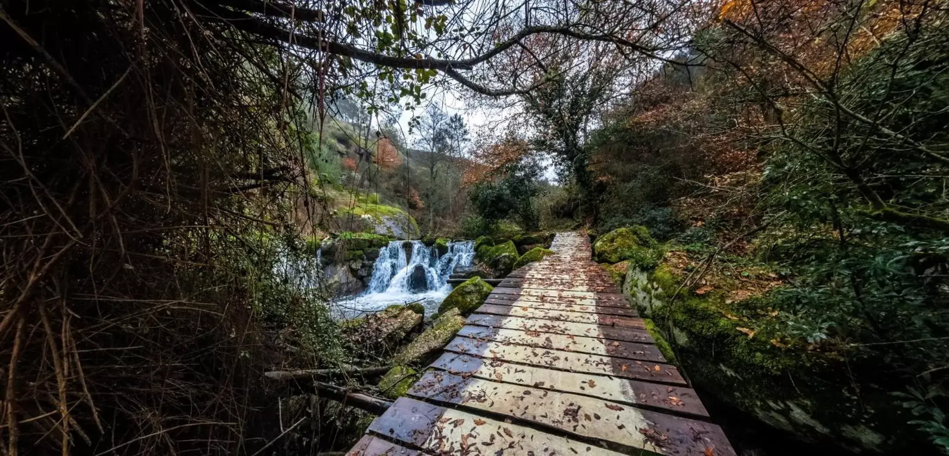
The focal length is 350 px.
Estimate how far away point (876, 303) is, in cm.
188.3
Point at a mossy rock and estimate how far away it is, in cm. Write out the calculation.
Position in the image: (381, 328)
Opposite edges: (347, 338), (421, 318)
Size in pixels = √((421 - 347)² + (338 - 318)²) = 77 px
Physical size ≈ 78.3 cm
Distance from the camera = focal length · physical size / size in pixels = 350 · 78.3 / 77 = 355.9 cm
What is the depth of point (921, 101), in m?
2.088
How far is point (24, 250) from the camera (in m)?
1.447
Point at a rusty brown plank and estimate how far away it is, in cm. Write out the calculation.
Position in the image: (576, 383)
Opposite edges: (436, 360), (703, 406)
Size in pixels = √((703 - 436)² + (406 - 360)²) = 271 px
Physical size ≈ 148.2 cm
Distance from the camera = focal length · physical size / size in pixels = 350 · 148.2 / 271 = 191.4 cm
